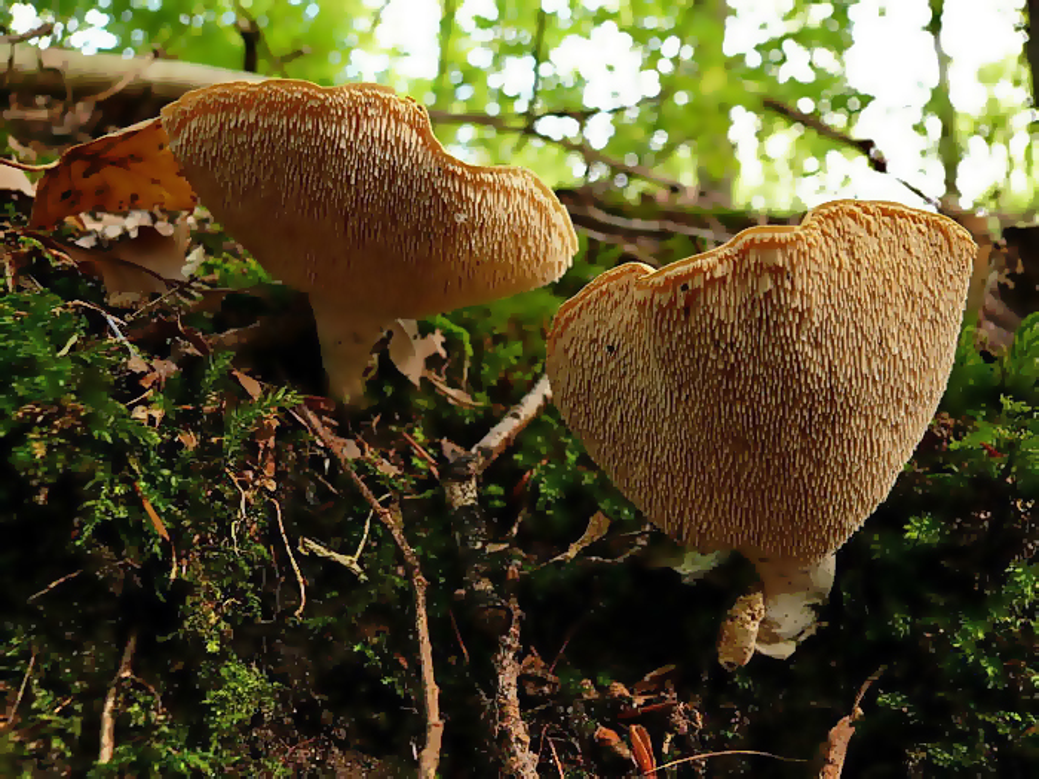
The branch in background at x=483, y=569 and the second mushroom at x=766, y=392 sit about 6.8 cm from each other.
Looking through the camera, the second mushroom at x=766, y=392 is about 12.9 cm away.
Relative to the camera, the point at x=710, y=607 sits at a depth of 16.3 cm.
